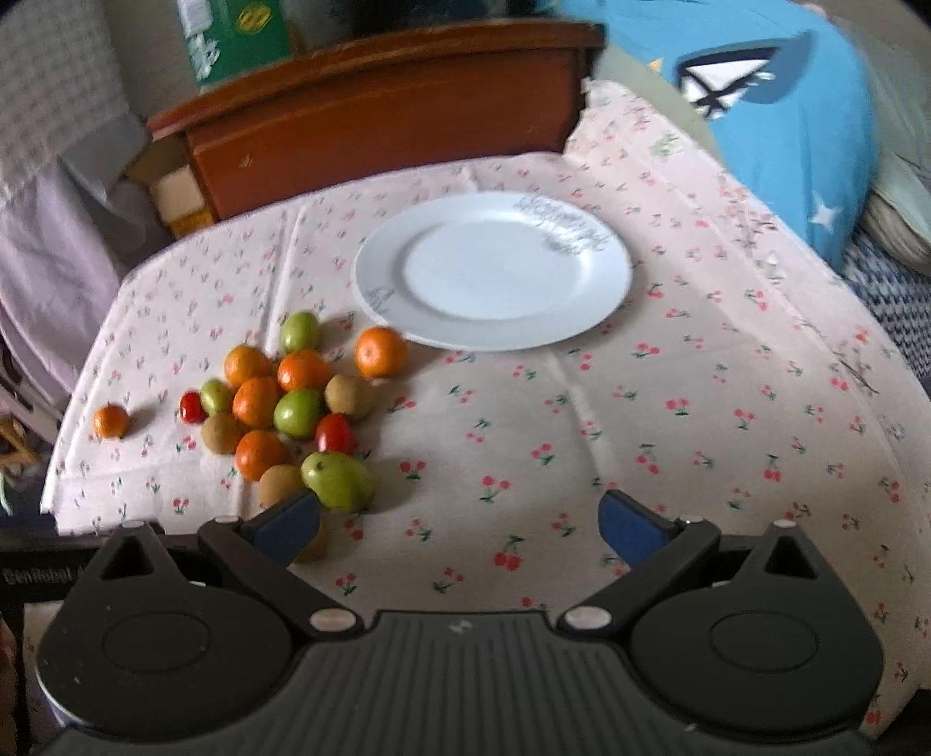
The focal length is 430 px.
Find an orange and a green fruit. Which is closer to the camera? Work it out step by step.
Orange: pixel (382, 352), depth ≈ 25.4 cm
Green fruit: pixel (339, 481), depth ≈ 19.9 cm
Compare the depths: 19.9 < 25.4
Answer: green fruit
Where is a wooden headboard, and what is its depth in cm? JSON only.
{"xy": [379, 110], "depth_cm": 37.7}
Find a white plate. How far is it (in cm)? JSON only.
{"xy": [495, 270], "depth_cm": 31.4}
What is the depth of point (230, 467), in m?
0.24
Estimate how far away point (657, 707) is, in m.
0.04
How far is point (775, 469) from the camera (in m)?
0.19
